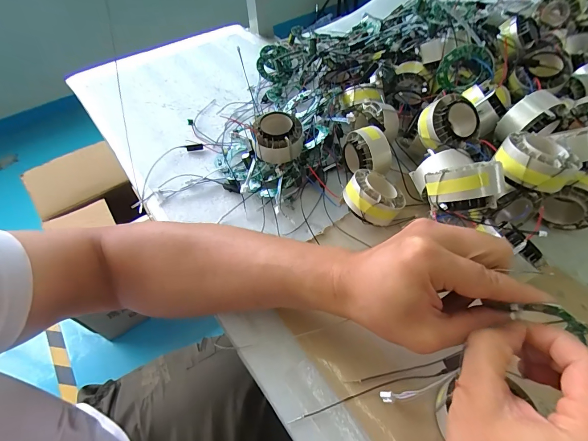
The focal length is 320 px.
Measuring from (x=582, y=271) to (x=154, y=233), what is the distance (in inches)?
17.51

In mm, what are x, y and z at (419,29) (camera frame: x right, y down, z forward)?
(204, -309, 515)

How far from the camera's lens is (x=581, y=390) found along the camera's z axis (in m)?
0.166

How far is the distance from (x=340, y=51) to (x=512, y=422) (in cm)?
51.9

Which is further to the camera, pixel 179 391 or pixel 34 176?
pixel 34 176

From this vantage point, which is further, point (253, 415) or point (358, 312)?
point (253, 415)

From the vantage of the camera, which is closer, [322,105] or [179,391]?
[179,391]

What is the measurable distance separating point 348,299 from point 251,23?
0.785 m

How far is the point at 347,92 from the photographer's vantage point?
0.462 m

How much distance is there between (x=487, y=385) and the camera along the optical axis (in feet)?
0.611

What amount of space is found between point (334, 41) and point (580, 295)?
460 millimetres

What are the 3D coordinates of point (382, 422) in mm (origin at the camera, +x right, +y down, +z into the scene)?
(73, 166, 261)

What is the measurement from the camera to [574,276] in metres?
0.332

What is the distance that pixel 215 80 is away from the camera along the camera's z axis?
599 millimetres

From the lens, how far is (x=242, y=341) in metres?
0.310

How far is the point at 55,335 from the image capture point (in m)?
1.106

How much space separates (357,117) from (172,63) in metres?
0.438

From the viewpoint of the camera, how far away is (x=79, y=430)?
0.313m

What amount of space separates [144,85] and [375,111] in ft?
1.405

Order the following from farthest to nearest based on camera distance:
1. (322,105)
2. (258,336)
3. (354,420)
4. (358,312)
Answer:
1. (322,105)
2. (258,336)
3. (354,420)
4. (358,312)

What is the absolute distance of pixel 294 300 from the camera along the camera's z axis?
0.262m

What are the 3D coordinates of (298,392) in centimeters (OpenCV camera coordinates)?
(0.4, 15.1, 27.9)

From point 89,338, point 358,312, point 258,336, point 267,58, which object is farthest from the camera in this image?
point 89,338
